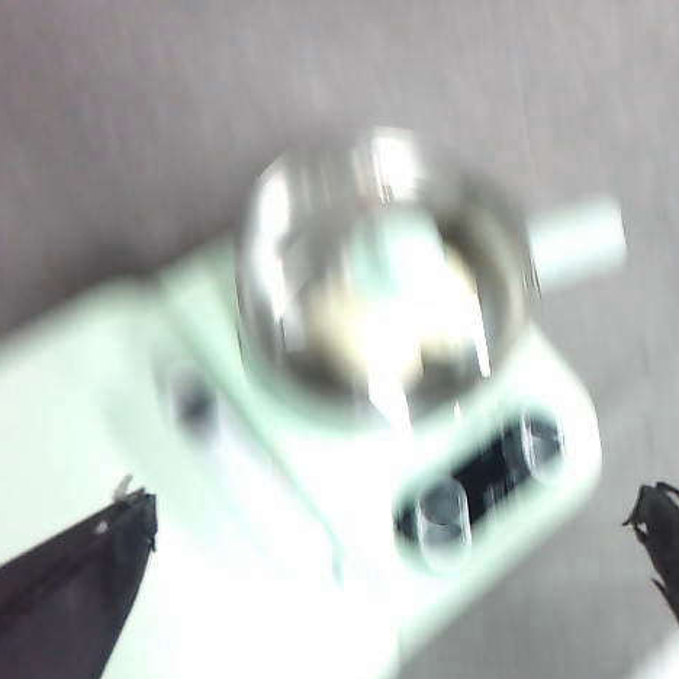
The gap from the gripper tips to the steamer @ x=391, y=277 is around 19 cm.
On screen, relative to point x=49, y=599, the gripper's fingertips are higher.
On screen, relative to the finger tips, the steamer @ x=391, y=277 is higher.
